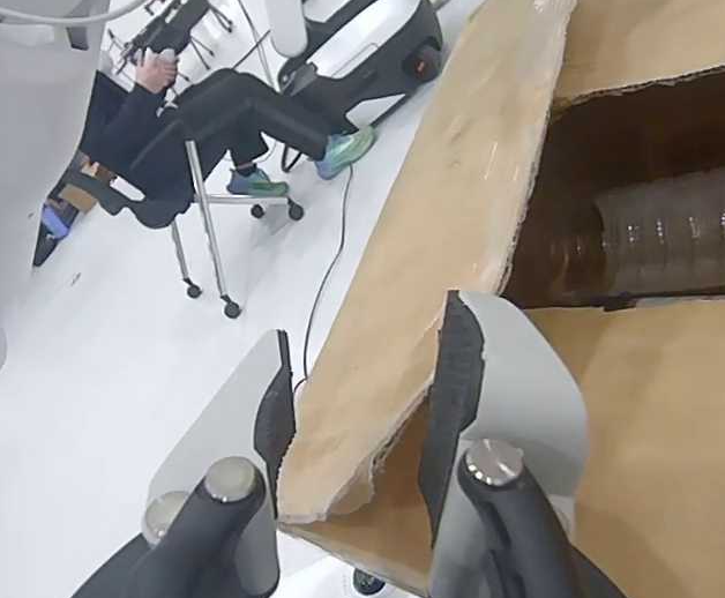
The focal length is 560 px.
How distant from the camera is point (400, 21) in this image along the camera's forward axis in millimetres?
2078

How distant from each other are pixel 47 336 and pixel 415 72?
3.013 meters

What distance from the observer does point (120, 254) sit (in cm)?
367.5

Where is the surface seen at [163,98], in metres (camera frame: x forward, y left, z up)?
(1.983, 0.713, 0.695)

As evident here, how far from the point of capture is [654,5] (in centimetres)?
23.1

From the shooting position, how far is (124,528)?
5.906 feet

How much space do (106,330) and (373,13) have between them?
6.933ft

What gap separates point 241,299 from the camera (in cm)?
217.4

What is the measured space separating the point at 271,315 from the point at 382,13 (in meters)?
1.191

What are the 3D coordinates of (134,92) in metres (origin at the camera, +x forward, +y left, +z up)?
(1.933, 0.794, 0.698)

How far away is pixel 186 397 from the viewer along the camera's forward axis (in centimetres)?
200.9

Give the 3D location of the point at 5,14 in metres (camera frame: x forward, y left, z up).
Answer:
(0.260, 0.167, 0.132)

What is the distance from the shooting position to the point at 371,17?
2.129 meters

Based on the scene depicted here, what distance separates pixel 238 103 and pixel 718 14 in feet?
6.571

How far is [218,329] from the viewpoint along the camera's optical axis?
2158mm

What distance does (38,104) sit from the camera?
12.15 inches

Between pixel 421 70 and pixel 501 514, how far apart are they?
2316 mm
